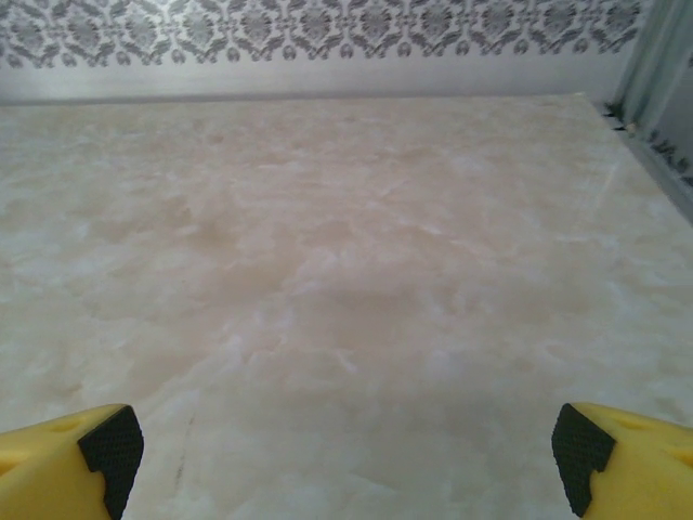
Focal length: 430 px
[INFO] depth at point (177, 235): 30.5 cm.
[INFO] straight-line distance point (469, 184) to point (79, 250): 29.2 cm.
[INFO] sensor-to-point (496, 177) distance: 34.2 cm.
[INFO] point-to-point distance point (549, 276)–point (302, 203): 18.1 cm.
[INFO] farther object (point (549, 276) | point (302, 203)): Point (302, 203).
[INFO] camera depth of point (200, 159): 37.8 cm.
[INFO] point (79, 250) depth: 29.8 cm.
